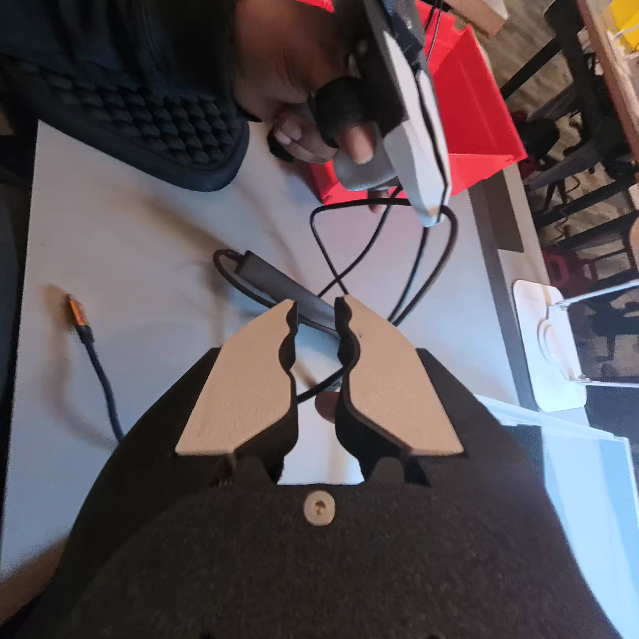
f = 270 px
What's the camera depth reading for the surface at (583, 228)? The camera sees the surface at (583, 228) at a depth of 97.3 in.
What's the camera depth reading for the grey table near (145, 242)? The camera sees the grey table near (145, 242) at a depth of 9.2 in.
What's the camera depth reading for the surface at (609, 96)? The camera sees the surface at (609, 96) at a depth of 50.6 in.
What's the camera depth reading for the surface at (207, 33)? The camera sees the surface at (207, 33) at a depth of 6.6 in.
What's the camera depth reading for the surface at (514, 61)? The camera sees the surface at (514, 61) at a depth of 105.2 in.
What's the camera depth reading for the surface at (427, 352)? The camera sees the surface at (427, 352) at a depth of 3.6 in.
